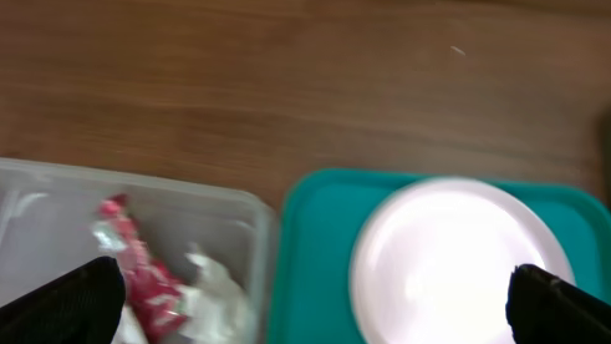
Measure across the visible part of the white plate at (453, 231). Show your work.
Real span ≈ 19.1 cm
Opposite edges: (351, 269), (570, 269)
Span in the image = 570 - 351 = 219 px
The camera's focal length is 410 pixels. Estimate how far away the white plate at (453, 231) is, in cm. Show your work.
Distance = focal length × real span / span in the image = 410 × 19.1 / 219 = 35.8 cm
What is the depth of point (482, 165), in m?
0.40
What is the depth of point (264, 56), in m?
0.46
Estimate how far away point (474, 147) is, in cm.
40.8
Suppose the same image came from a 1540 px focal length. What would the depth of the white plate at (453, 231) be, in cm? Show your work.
Distance = focal length × real span / span in the image = 1540 × 19.1 / 219 = 134.3 cm
